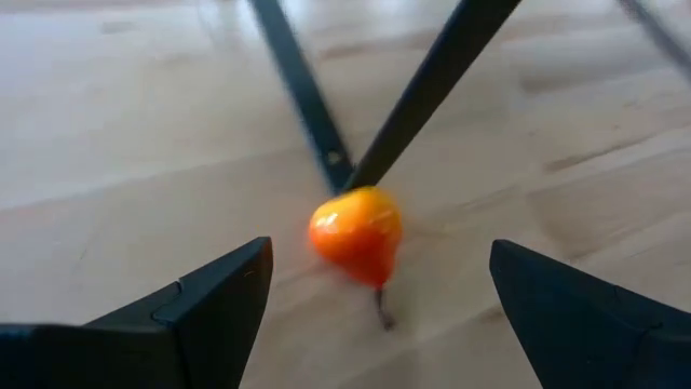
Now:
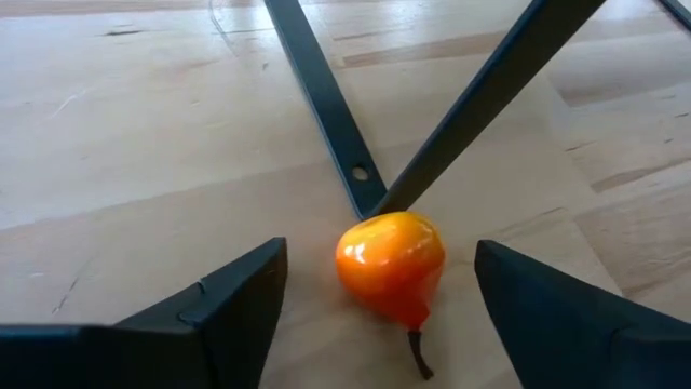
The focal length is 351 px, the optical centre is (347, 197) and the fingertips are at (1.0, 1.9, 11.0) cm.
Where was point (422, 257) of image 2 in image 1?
[383, 227]
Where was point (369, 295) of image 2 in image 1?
[339, 259]
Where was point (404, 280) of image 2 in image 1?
[367, 246]
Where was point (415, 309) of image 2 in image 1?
[378, 270]
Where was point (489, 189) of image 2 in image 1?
[451, 169]
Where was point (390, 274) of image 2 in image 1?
[355, 241]
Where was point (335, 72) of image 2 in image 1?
[314, 65]
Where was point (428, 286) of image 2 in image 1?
[388, 251]
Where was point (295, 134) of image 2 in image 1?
[278, 122]
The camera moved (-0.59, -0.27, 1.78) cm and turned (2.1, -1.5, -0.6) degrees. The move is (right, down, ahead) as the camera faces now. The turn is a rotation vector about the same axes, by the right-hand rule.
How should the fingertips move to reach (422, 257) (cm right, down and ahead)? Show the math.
In image 1: (383, 227)
Lens distortion: small
Without the rotation = (383, 227) rotated by (-2.1, 1.5, 0.6) degrees = (392, 241)
Shift in x = 392 - 422 = -30 px
Pixels from centre = 392 - 347 = 45 px
Depth = (focal length * move right - pixels from centre * move ahead) / shift = (351 * (-0.59) - 45 * 1.78) / (-30) = (-207.09 - 80.1) / (-30) = -287.19 / (-30) = 9.6 cm
Right of the camera = (x - centre x) * depth / focal length = (422 - 347) * 9.6 / 351 = 2.1 cm
Down from the camera = (y - centre y) * depth / focal length = (257 - 197) * 9.6 / 351 = 1.6 cm
Offset = (right, down, depth) - fingertips = (2.1, 1.6, 9.6) - (1.0, 1.9, 11.0) = (1.1, -0.3, -1.4) cm
Is that point where the fingertips would close? yes
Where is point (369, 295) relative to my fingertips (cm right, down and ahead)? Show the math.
In image 1: (339, 259)
Lens distortion: small
Without the rotation = (339, 259) rotated by (-2.1, 1.5, 0.6) degrees = (347, 272)
Shift in y = 272 - 295 = -23 px
Pixels from centre = 272 - 197 = 75 px
Depth = (focal length * move down - pixels from centre * move ahead) / shift = (351 * (-0.27) - 75 * 1.78) / (-23) = (-94.77 - 133.5) / (-23) = -228.27 / (-23) = 9.9 cm
Right of the camera = (x - centre x) * depth / focal length = (369 - 347) * 9.9 / 351 = 0.6 cm
Down from the camera = (y - centre y) * depth / focal length = (295 - 197) * 9.9 / 351 = 2.8 cm
Offset = (right, down, depth) - fingertips = (0.6, 2.8, 9.9) - (1.0, 1.9, 11.0) = (-0.4, 0.9, -1.1) cm
Is that point where the fingertips would close? yes
